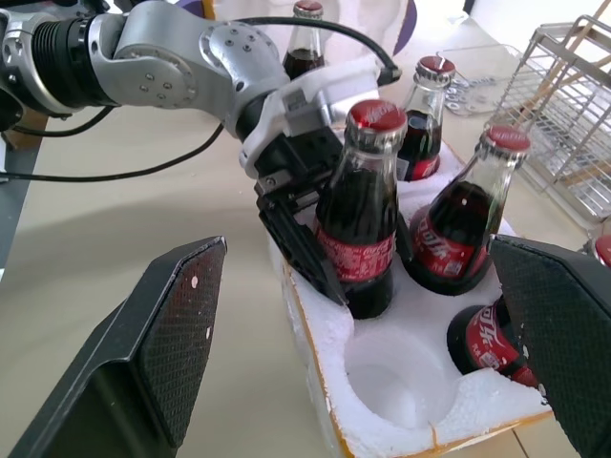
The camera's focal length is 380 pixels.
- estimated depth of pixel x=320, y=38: 0.389 meters
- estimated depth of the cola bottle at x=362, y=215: 0.210 meters
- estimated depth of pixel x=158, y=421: 0.065 meters
